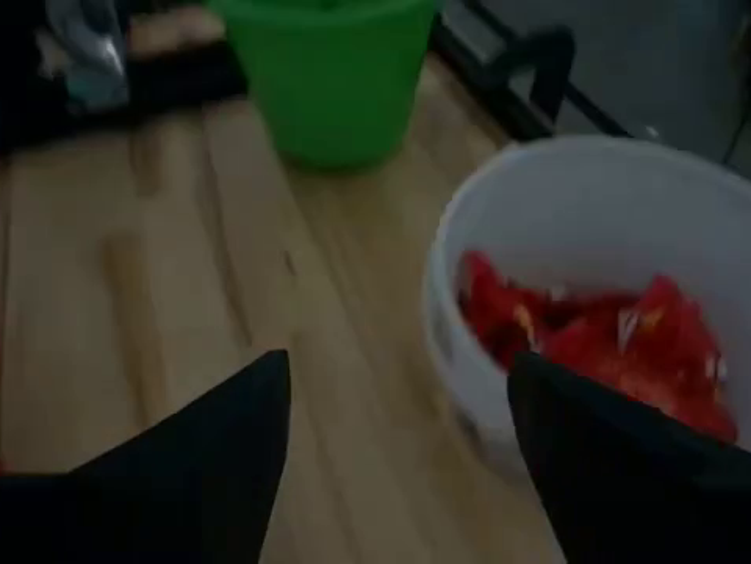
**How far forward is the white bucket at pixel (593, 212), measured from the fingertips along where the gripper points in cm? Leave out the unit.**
13.8

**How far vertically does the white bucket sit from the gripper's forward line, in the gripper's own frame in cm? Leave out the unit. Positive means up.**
+0.5

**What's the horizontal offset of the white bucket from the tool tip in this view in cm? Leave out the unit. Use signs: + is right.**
+10.0

